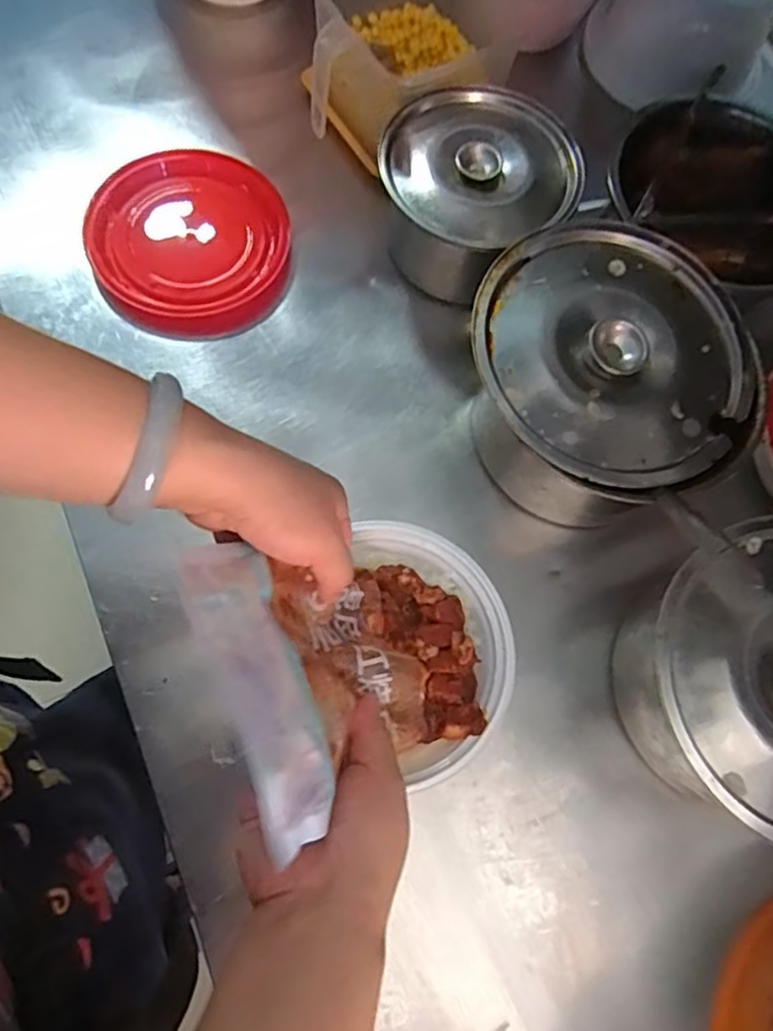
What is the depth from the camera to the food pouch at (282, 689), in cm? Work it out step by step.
Edge pixels: (220, 544), (321, 840)
Physical size parallel to the image plane ≈ 15.4 cm
Apparent size = √((321 - 220)² + (840 - 544)²) = 313 px
Focal length ≈ 660 px
Distance = focal length × physical size / apparent size = 660 × 15.4 / 313 = 32.5 cm
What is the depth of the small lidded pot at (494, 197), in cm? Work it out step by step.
Edge pixels: (469, 86), (469, 307)
Physical size parallel to the image plane ≈ 18.1 cm
Apparent size = 307 - 86 = 221 px
Distance = focal length × physical size / apparent size = 660 × 18.1 / 221 = 54.1 cm
